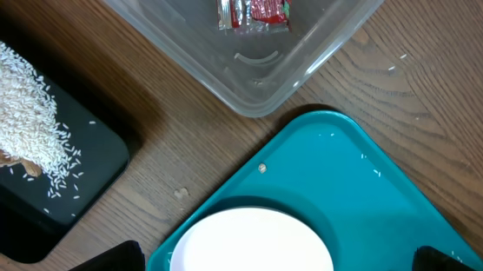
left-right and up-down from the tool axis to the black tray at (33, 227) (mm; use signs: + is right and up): -277, -138
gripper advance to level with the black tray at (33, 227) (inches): 7
